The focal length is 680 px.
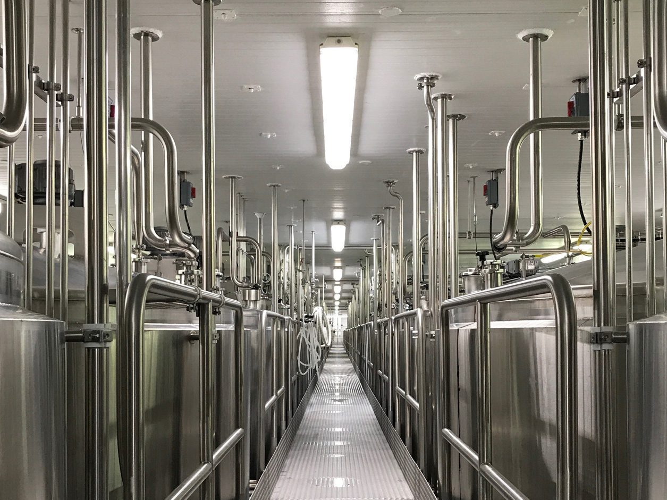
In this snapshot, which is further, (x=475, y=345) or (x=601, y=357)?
(x=475, y=345)

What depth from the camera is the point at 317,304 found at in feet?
75.4

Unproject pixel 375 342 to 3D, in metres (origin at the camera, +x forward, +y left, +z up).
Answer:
(8.59, -0.53, -1.17)

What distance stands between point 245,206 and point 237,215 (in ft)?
0.55

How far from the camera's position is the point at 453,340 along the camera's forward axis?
3.33 m

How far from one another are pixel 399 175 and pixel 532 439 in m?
5.49

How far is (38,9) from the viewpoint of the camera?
328 cm

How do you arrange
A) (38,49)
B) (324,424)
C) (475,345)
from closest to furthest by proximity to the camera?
(475,345), (38,49), (324,424)

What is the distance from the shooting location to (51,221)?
214 centimetres

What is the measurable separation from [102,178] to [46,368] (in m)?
0.56

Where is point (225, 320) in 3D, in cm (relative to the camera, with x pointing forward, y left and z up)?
(356, 56, -37)

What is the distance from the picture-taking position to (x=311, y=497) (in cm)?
402

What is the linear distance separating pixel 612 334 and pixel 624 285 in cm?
81

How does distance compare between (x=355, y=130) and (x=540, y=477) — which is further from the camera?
(x=355, y=130)

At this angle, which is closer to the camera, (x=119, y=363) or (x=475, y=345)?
(x=119, y=363)

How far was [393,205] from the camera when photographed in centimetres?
927

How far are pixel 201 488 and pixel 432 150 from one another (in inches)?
112

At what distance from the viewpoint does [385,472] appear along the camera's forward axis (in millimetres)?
4729

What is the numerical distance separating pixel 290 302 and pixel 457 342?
5.94 metres

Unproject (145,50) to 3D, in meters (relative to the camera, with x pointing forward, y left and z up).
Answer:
(3.66, 1.00, 1.06)

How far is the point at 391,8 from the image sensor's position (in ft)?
11.0

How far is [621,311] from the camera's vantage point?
2.25 m

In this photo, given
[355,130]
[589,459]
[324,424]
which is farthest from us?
[324,424]
